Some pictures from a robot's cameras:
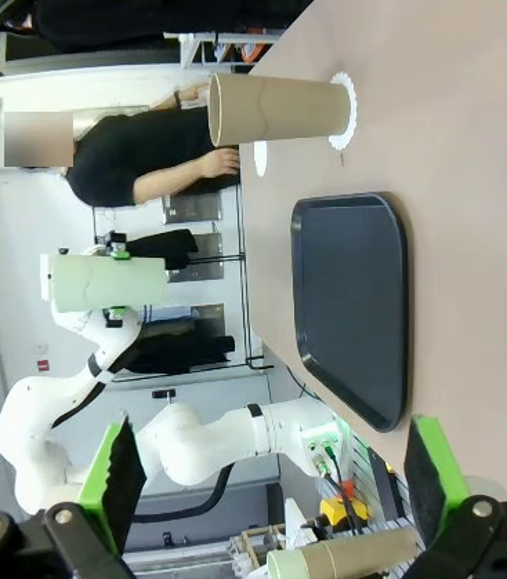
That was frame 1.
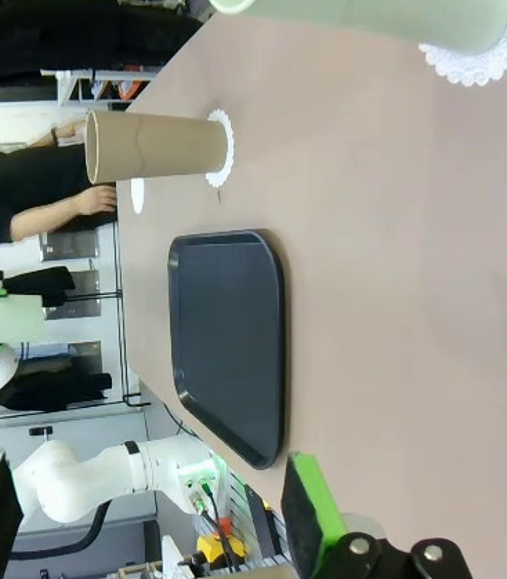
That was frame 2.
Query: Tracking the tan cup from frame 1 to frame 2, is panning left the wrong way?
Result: no
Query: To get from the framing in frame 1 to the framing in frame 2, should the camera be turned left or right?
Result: right
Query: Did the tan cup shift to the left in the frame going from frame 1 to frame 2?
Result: yes
